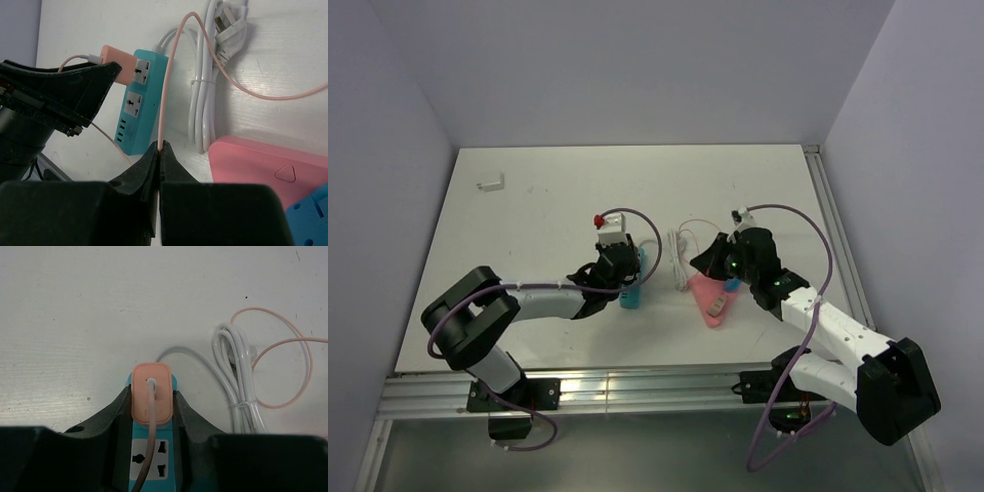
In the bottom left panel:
Input: How far is the peach plug located at (x=151, y=392) located from the spot at pixel (x=317, y=307) in cm?
Output: 36.2 centimetres
Input: Is the peach plug located at (x=151, y=392) farther from the camera than the spot at pixel (x=136, y=461)? Yes or no?
Output: no
Input: The spot at pixel (x=245, y=373) from the spot at pixel (x=178, y=329), distance in cm?
Output: 9.7 centimetres
